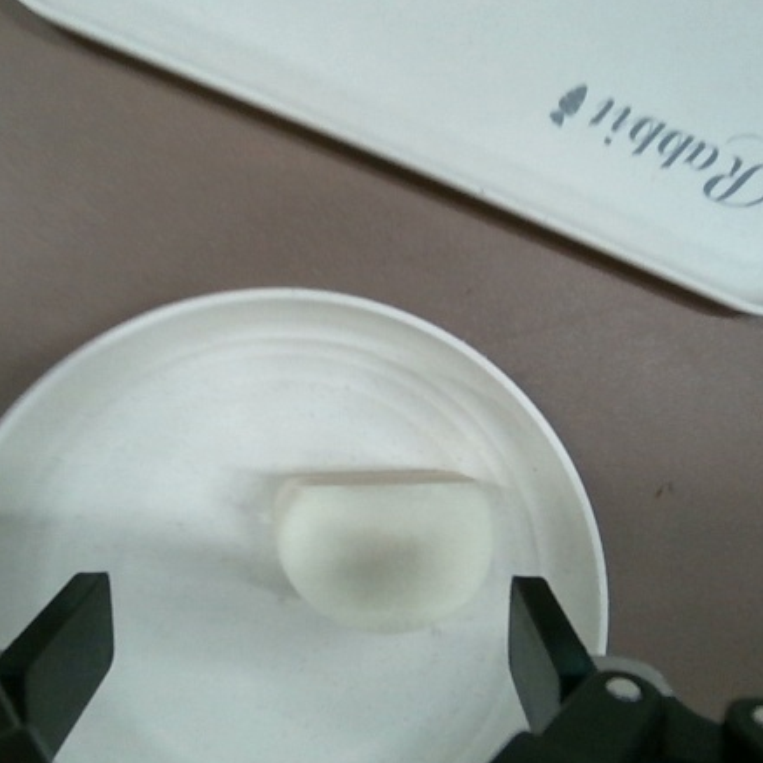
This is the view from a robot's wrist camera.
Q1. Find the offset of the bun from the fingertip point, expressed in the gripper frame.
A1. right 1.9 centimetres; up 0.8 centimetres; forward 2.6 centimetres

